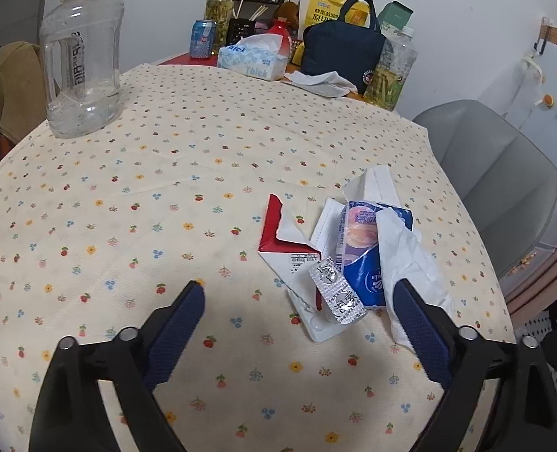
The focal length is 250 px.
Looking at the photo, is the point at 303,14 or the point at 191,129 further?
the point at 303,14

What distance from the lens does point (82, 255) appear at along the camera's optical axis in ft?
0.46

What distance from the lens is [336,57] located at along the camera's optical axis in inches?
20.53

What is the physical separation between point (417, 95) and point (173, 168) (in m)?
1.05

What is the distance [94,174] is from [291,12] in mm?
843

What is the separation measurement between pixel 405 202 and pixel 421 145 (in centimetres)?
25.9

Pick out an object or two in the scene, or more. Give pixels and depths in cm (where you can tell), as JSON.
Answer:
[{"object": "crumpled white tissue", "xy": [411, 262], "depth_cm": 15.4}, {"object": "tissue box", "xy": [252, 60], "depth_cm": 43.3}, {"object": "clear water jug", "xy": [81, 54]}, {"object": "blue snack wrapper", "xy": [363, 254], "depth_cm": 16.0}, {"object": "foil blister pack", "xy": [336, 292], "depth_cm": 13.5}, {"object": "navy bag", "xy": [344, 50], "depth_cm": 50.4}]

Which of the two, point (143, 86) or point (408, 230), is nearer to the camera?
point (408, 230)

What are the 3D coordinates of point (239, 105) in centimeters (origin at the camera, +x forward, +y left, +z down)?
(34.7, 6.2, -18.2)

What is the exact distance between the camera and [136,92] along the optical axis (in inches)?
13.08

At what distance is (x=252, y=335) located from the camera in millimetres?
139

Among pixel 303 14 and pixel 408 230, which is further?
pixel 303 14

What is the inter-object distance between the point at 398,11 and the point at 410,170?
73.3 cm

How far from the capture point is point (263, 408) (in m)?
0.11

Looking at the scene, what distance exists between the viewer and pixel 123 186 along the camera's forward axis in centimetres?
19.4

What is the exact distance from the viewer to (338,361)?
0.14 meters

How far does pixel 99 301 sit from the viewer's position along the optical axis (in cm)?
12.5

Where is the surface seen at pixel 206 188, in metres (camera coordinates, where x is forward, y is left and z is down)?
(0.214, 0.064, -0.032)
